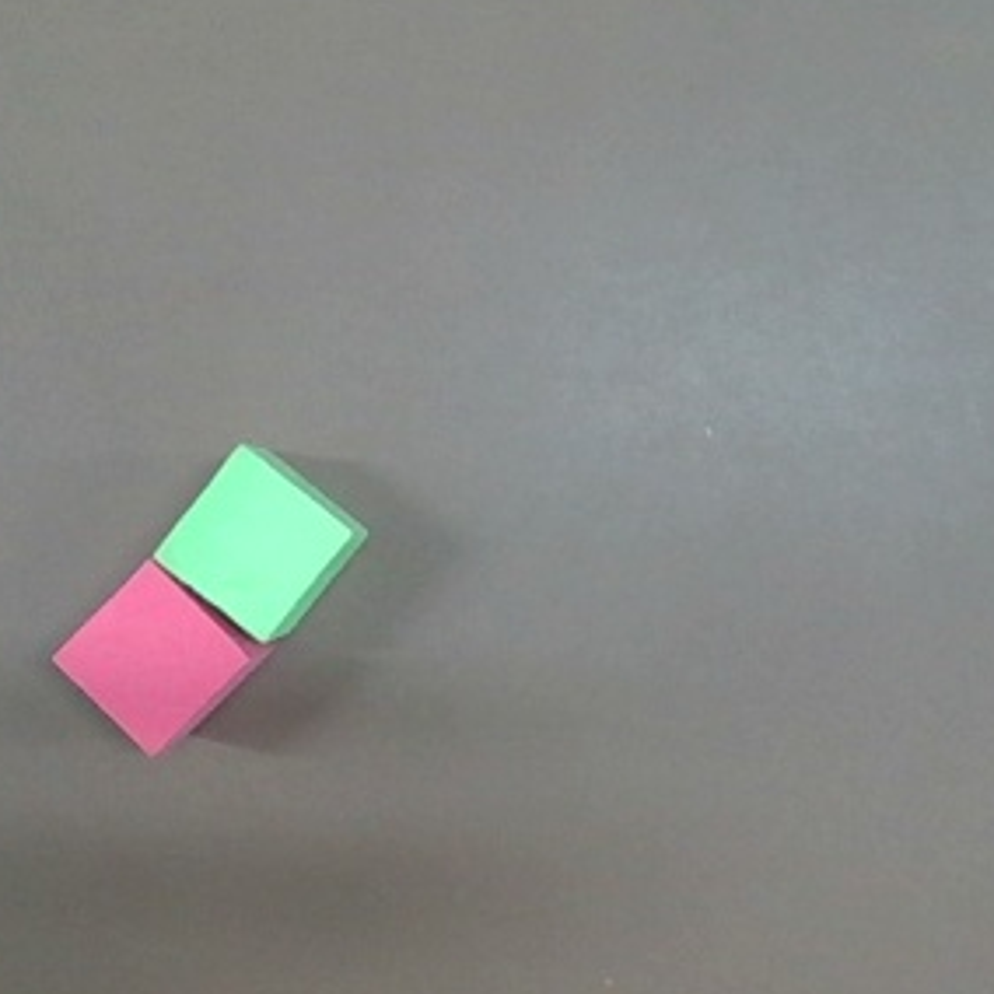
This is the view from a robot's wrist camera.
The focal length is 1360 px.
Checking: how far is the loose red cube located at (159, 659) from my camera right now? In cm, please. Estimated at 55.7 cm.
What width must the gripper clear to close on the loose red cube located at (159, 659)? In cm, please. Approximately 6.2 cm.
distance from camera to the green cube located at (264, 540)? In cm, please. 55.1 cm or so.
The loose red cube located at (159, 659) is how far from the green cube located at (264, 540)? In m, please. Somewhere around 0.066 m.
